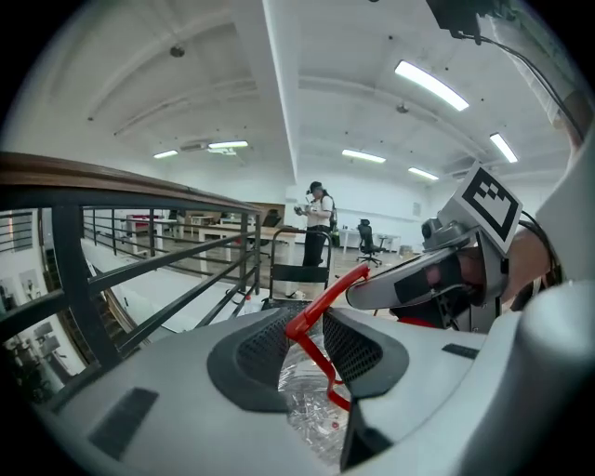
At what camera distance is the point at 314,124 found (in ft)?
10.069

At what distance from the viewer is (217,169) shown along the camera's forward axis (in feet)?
15.090

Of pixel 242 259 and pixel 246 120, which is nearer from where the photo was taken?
pixel 242 259

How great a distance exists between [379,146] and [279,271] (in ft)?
15.259

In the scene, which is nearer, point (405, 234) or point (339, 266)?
point (339, 266)

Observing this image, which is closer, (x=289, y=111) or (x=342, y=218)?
(x=289, y=111)

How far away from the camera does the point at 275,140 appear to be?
3836 millimetres

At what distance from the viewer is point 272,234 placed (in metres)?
1.552

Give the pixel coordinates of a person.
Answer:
(317,218)

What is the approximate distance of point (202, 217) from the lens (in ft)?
15.098

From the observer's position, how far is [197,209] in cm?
48.3

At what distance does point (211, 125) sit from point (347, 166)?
4.595 metres

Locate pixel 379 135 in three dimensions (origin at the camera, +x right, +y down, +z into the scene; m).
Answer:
(2.049, -2.843, 3.060)

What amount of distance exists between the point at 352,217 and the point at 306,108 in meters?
3.818

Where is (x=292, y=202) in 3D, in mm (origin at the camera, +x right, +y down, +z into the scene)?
(-427, -1322, 4900)

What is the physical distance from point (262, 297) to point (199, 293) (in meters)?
0.943

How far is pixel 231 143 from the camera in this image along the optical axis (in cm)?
318.1

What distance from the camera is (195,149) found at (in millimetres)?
3146
